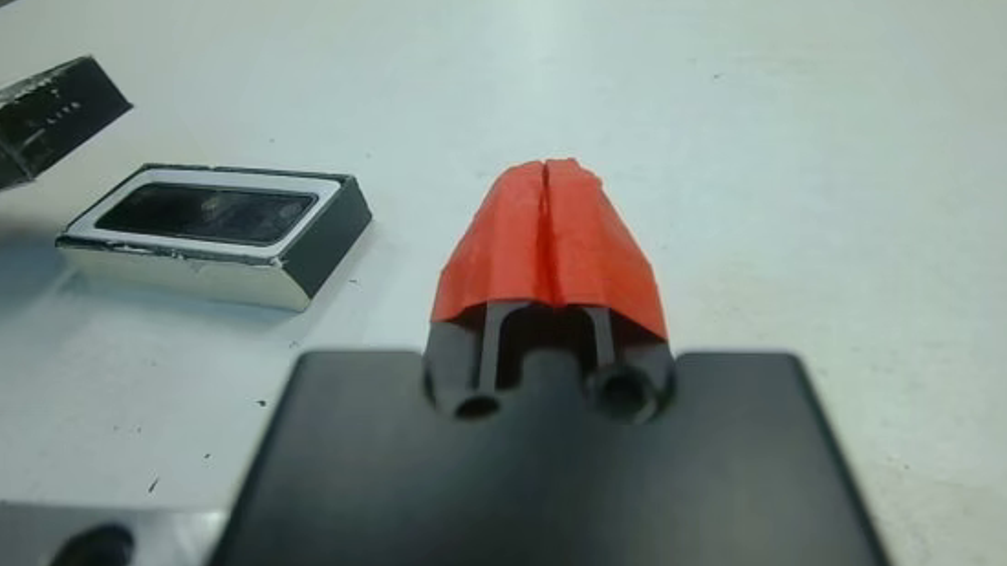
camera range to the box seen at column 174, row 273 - 7.4 inches.
